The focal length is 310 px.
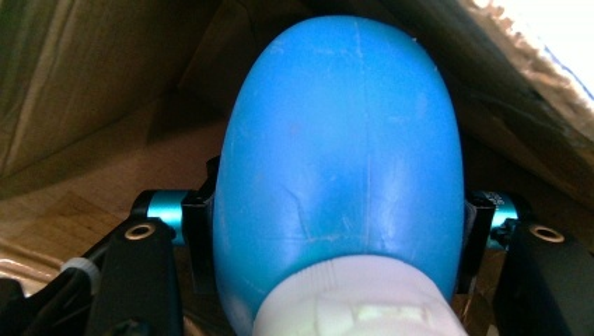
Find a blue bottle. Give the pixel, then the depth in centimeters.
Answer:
[339,161], 6.6 centimeters

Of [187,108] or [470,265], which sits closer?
[470,265]

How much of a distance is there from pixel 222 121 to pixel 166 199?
0.429 feet

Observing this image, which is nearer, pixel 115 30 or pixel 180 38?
pixel 115 30

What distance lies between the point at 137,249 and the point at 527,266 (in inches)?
3.30

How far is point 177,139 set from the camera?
0.148 m

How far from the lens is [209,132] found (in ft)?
0.584

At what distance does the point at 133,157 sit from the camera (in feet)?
0.377

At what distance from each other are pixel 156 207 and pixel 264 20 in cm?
15.5

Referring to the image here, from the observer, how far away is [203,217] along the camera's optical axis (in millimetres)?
81

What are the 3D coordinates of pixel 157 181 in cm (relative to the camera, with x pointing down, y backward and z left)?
(0.5, -11.4, 5.3)

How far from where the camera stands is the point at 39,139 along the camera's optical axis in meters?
0.078

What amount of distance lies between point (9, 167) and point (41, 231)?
0.059ft

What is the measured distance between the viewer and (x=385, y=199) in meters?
0.065

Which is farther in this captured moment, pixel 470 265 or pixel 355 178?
pixel 470 265

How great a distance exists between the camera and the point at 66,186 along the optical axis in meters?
0.085

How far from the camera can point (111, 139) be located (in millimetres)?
114

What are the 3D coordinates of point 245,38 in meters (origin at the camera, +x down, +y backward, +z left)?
(-0.084, -0.197, 0.033)
